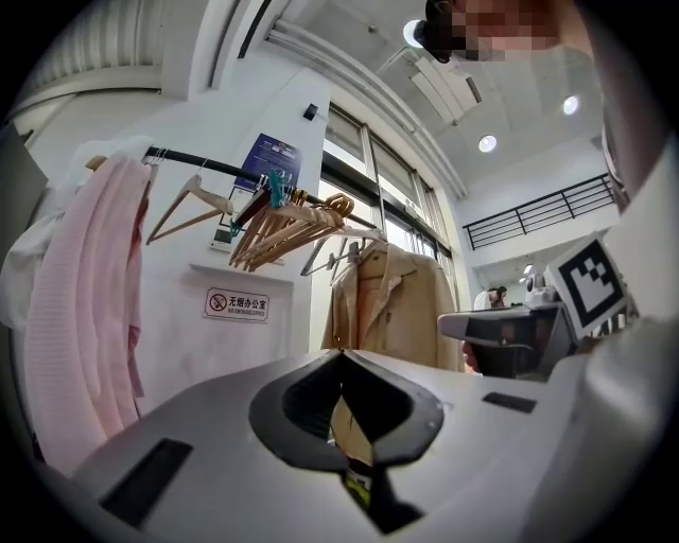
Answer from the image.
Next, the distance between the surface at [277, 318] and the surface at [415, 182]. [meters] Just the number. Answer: 4.179
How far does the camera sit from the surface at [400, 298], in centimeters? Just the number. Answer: 45.8
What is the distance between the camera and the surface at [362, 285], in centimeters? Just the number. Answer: 62.3
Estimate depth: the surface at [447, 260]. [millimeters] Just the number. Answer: 3142
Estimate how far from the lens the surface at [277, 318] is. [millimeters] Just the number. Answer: 647
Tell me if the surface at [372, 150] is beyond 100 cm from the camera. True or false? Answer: true
